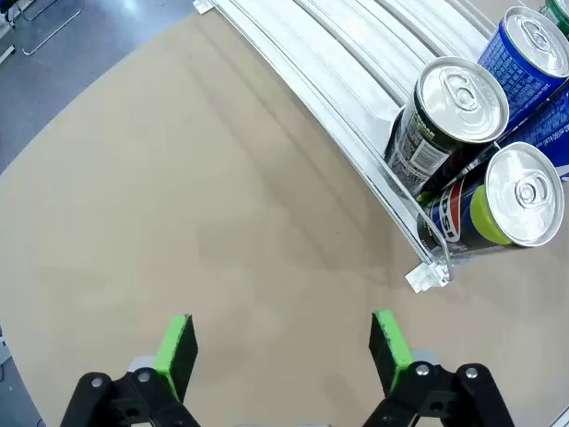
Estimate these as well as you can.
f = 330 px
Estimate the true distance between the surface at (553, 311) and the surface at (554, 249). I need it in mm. ~58 mm.
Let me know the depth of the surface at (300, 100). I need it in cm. ~28.7 cm.
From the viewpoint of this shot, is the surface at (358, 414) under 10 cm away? No.
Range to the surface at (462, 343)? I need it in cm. ~23.3 cm.
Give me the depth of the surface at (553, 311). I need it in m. ~0.224 m.
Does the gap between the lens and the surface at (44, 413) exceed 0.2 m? Yes.
